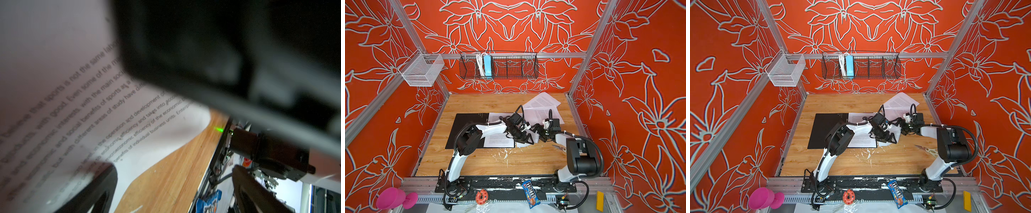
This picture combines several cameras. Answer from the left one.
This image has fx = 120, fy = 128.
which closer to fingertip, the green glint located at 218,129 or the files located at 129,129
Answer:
The files.
